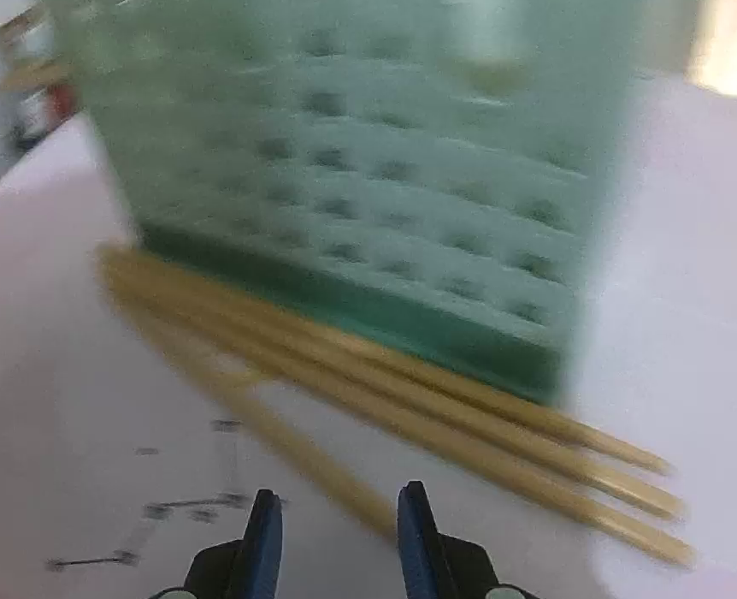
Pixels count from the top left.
### Give an estimate of the distance between point [155, 243] and point [171, 174]. (Unit: mm) Digits only.
47

### checking depth order, the basket at [342, 154] or the chopsticks at [427, 411] nearer the camera?
basket

### how far is it point [374, 489] to point [230, 525]
(Unit: mm) Digits only.
43

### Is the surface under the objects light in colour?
Yes, it is whitish.

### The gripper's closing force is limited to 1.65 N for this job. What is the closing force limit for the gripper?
The closing force limit is 1.65 N.

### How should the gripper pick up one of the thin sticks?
Close the fingers gently across the stick's narrow width, choosing the one angled away from the others so they aren't disturbed.

### Not the pixel distance, the real one: how far is the basket at [342, 154] from the chopsticks at [427, 411]? (Unit: mm) Digits only.
79

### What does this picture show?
A blurry close view shows several thin tan sticks lying on a white surface beside a green, patterned container, with two dark gripper fingers at the bottom edge.

